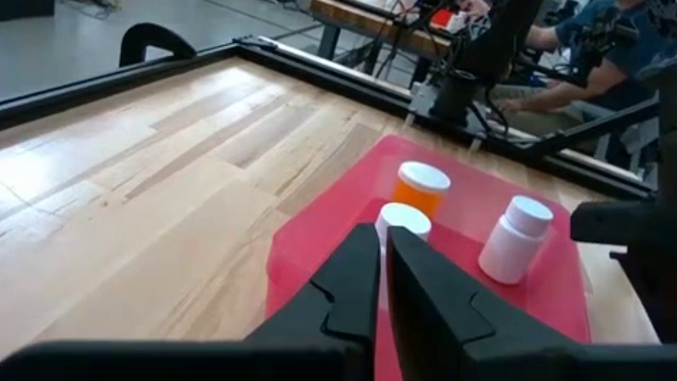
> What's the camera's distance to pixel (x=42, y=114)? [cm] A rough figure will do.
It's about 44 cm away.
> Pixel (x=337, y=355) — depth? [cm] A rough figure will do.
4 cm from the camera.
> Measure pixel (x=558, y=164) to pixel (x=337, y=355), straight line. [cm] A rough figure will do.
The distance is about 74 cm.
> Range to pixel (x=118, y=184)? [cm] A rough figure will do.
I'd say 38 cm.
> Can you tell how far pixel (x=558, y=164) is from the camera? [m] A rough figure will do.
The depth is 0.69 m.
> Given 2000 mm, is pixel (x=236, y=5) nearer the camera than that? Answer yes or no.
no
